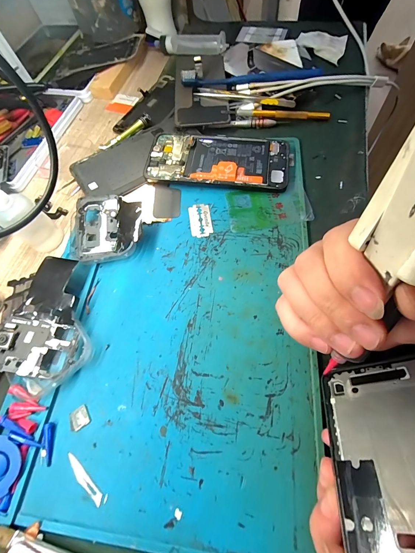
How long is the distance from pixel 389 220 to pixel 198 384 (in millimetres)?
179

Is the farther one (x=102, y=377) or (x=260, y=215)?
(x=260, y=215)

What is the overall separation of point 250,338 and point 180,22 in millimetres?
557

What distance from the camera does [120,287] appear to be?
0.264m

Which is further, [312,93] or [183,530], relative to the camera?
[312,93]

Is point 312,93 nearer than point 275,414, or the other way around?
point 275,414

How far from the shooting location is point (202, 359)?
232 millimetres

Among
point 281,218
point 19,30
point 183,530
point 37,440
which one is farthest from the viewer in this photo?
point 19,30

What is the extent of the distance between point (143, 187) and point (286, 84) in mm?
237

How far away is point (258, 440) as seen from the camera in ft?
0.680

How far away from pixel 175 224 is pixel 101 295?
0.335 feet

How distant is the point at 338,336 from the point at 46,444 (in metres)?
0.225

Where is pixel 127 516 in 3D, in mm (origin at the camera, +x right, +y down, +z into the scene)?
(-54, 160, 200)

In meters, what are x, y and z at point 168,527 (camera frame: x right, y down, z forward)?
(-0.026, 0.162, 0.195)

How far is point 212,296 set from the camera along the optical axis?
252 millimetres

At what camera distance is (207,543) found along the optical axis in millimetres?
190

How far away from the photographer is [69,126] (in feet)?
1.235

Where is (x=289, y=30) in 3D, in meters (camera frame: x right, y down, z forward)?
(0.137, -0.410, 0.405)

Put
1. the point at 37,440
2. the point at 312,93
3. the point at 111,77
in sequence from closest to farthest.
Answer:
1. the point at 37,440
2. the point at 312,93
3. the point at 111,77

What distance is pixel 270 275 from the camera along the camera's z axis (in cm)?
25.3

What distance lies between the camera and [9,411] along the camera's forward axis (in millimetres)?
223

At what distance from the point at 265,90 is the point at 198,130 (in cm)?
10.9

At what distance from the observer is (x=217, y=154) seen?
301 mm
